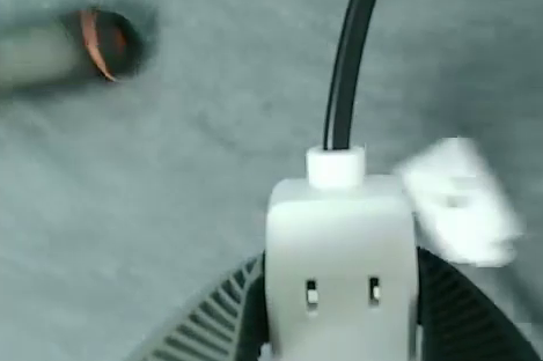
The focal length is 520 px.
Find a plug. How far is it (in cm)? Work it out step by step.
Location: (342, 264)
Endpoints: (265, 285), (417, 285)
Apparent span = 417 − 265 = 152 px
Actual span ≈ 3.2 cm
Distance from the camera = focal length × actual span ÷ apparent span = 520 × 3.2 ÷ 152 = 10.9 cm
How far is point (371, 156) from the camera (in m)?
0.24
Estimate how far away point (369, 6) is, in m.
0.12
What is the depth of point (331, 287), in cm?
10.8
